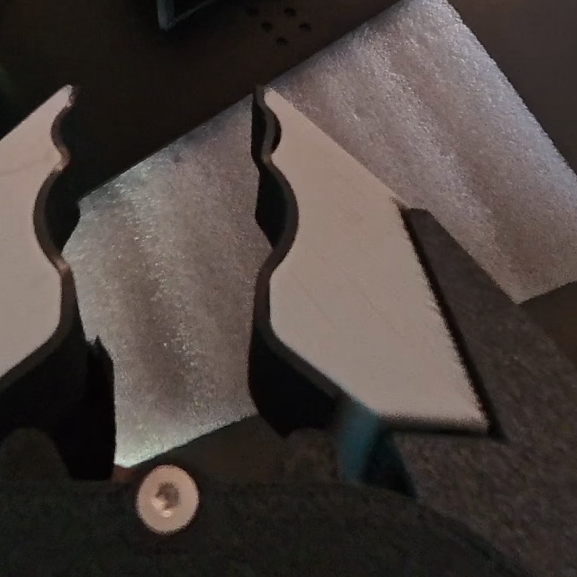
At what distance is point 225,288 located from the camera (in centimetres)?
16.3

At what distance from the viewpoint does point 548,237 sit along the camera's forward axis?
0.595ft

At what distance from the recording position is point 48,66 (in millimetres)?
158

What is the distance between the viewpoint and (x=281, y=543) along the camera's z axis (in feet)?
0.187

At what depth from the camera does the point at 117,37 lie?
163 millimetres

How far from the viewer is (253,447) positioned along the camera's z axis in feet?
0.528

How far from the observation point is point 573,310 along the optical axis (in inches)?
7.14
